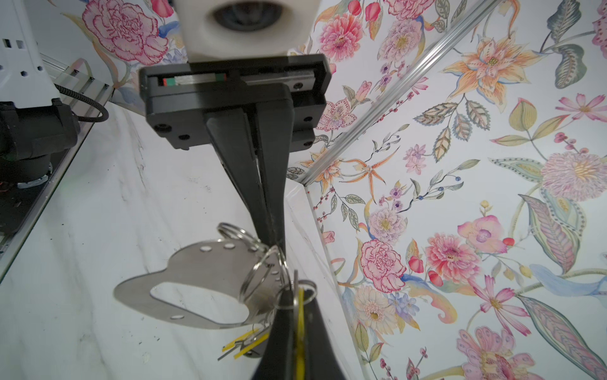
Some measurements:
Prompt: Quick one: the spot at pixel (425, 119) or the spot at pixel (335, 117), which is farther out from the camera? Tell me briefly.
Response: the spot at pixel (335, 117)

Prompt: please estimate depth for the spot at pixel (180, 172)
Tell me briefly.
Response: Depth: 55.4 centimetres.

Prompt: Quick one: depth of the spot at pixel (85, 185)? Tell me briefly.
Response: Roughly 39.4 centimetres.

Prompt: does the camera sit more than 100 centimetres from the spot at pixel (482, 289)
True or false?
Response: false

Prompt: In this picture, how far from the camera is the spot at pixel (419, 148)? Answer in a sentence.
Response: It's 68.9 centimetres away.

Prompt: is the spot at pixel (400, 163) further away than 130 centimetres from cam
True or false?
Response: false

